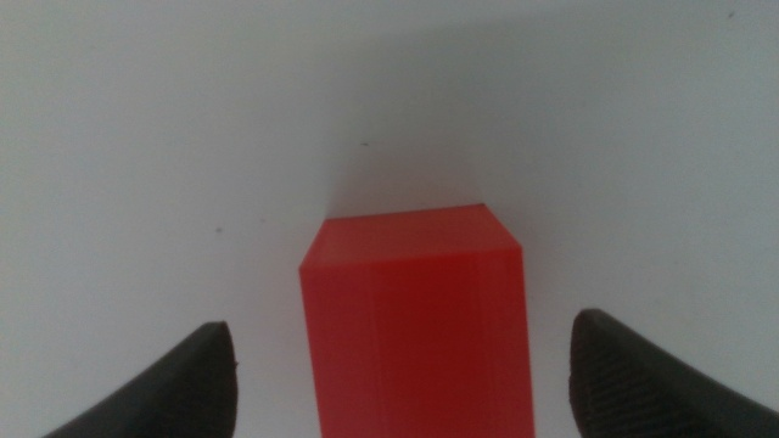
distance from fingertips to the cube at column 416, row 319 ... 1.5 centimetres
